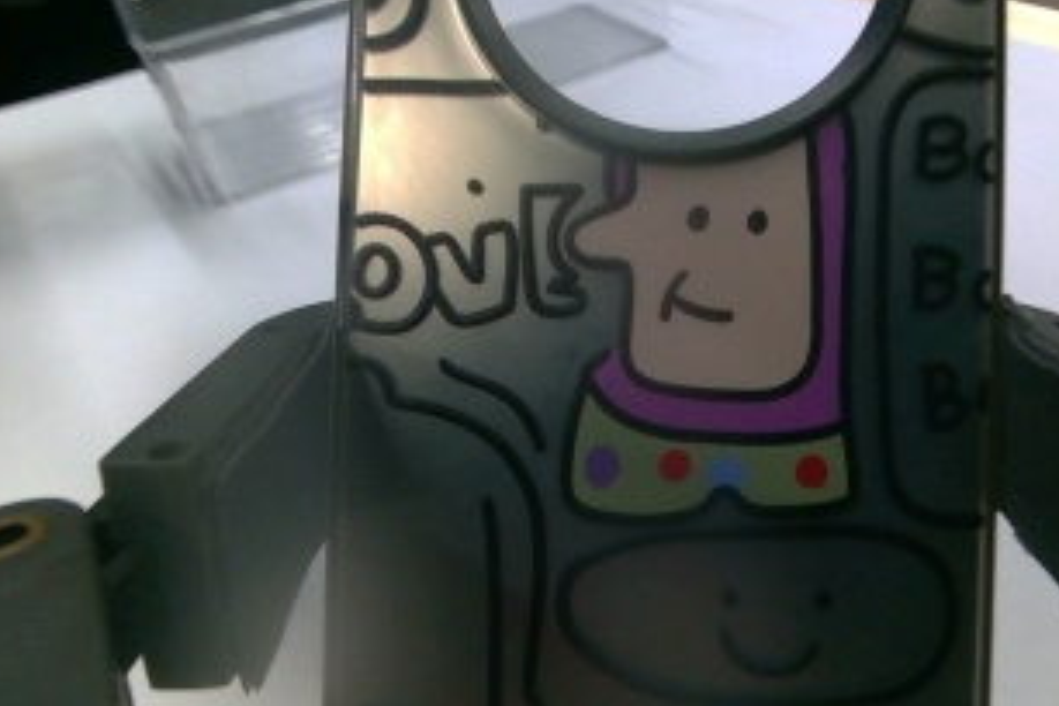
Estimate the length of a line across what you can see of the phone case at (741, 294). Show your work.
Actual size ~ 6.6 cm
Endpoints: (340, 294), (994, 294)
Size in the image = 994 - 340 = 654 px
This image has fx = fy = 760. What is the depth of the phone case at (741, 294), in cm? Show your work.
Depth = focal length * actual size / size in the image = 760 * 6.6 / 654 = 7.7 cm
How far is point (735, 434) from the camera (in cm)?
7.5
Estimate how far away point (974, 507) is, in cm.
7.6
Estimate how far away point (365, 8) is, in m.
0.078
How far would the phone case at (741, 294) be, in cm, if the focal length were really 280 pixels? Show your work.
Depth = focal length * actual size / size in the image = 280 * 6.6 / 654 = 2.8 cm
